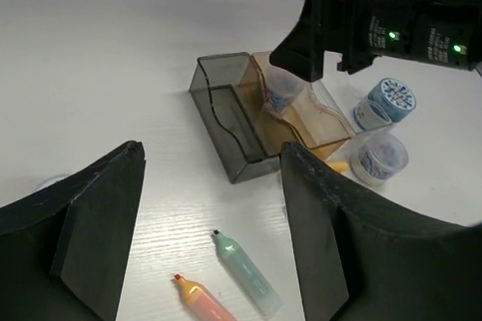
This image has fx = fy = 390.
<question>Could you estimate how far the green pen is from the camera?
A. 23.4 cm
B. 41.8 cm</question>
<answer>B</answer>
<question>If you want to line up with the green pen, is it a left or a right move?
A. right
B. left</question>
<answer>A</answer>
